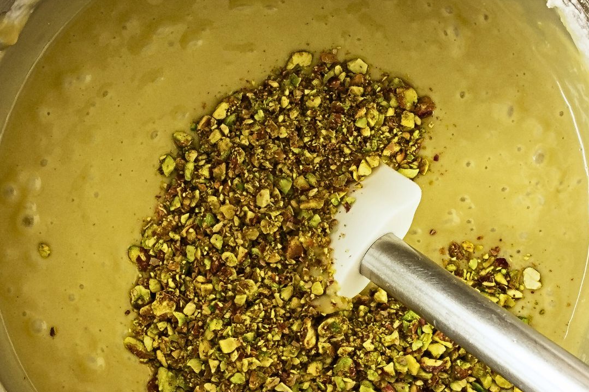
- Find the real distance, not the image one, between the pile of chopped pistachios @ x=282, y=307 and the spot at pixel x=356, y=178.
- 0.05 metres.
- Find the real distance, not the image one, between the spot at pixel x=473, y=373 and the white spatula head @ x=371, y=223.
- 0.06 metres.
- Find the real distance, not the image one, between the spot at pixel x=202, y=28 and the spot at pixel x=254, y=368.
- 0.11 metres.
- From where this photo was taken, how far away is the white spatula head?
- 0.33 metres.
- What distance separates the pile of chopped pistachios from the camera?
- 0.34 metres.
- How far does the spot at pixel x=202, y=28 lie from the point of view of this shot?
- 0.34 metres.
- How much distance separates the camera from the spot at pixel x=254, y=368?
- 0.33 metres.
